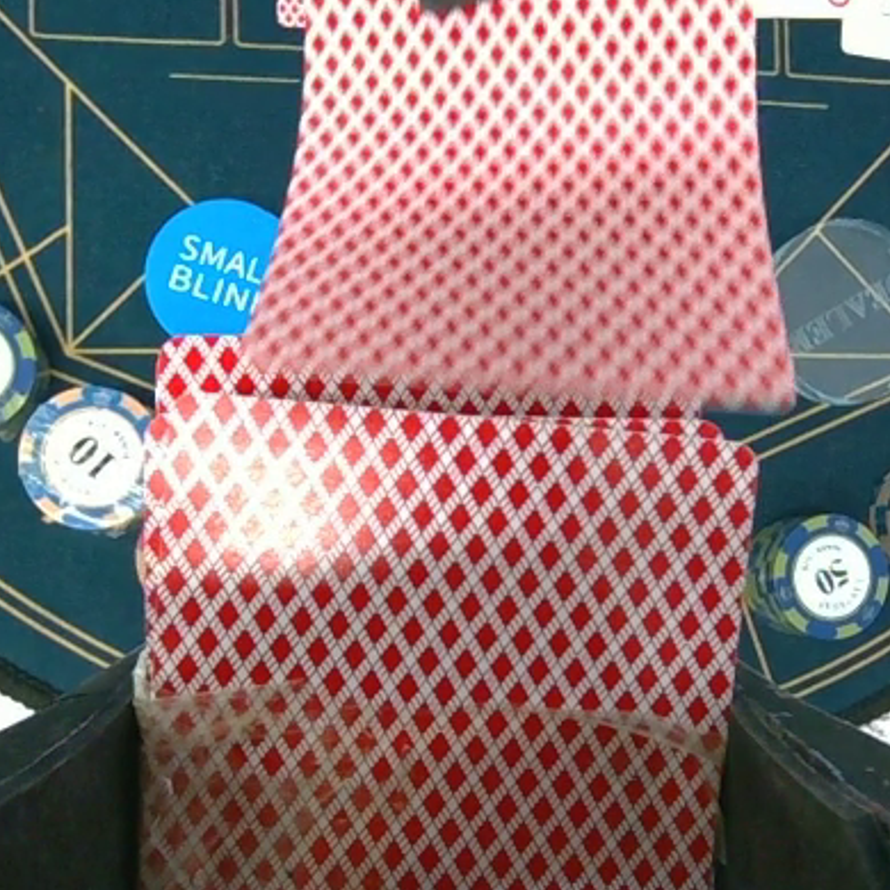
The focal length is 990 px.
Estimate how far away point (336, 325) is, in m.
0.11
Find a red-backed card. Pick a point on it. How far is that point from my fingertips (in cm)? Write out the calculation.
Where the fingertips would meet: at (428, 644), depth: about 14.9 cm
Red-backed card: at (421, 555), depth: about 10.6 cm
Ahead = object depth - fingertip depth = 10.6 - 14.9 = -4.3 cm
Right of the fingertips: about -0.1 cm
Down from the fingertips: about -1.5 cm
Straight-line distance = sqrt(ahead^2 + right^2 + down^2) = sqrt((-4.3)^2 + (-0.1)^2 + (-1.5)^2) = 4.6 cm
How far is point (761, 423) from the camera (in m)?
0.34
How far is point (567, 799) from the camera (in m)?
0.10
